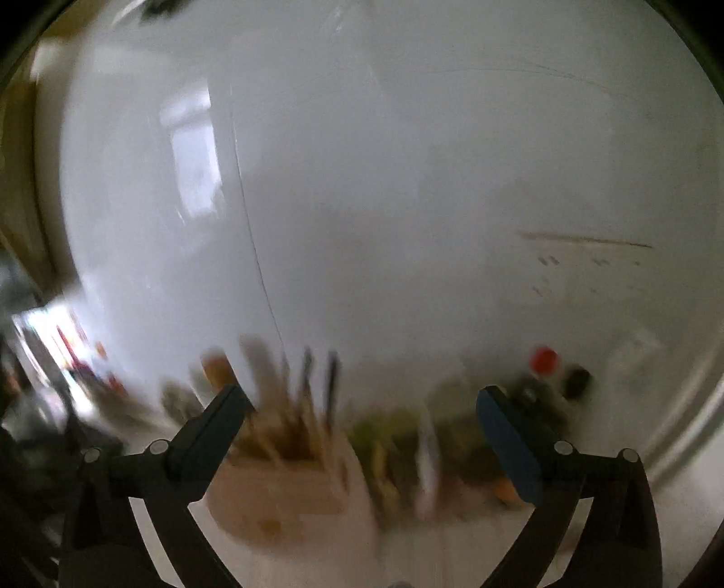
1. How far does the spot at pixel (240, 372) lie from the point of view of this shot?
12.1 inches.
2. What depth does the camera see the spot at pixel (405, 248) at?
9.0 inches.
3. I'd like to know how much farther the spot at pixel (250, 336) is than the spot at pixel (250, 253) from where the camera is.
1.9 inches.
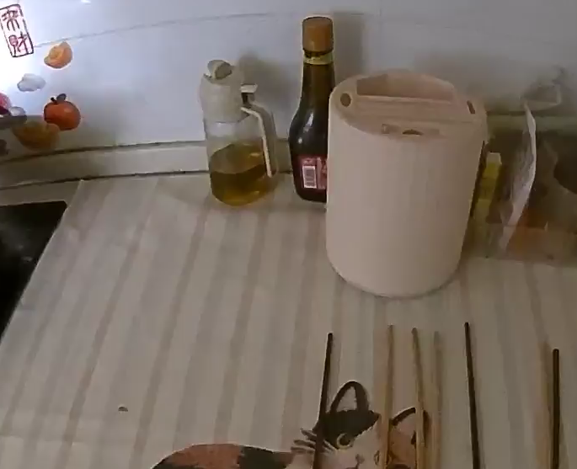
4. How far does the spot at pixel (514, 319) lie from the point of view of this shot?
19.9 inches.
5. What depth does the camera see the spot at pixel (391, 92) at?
19.5 inches.
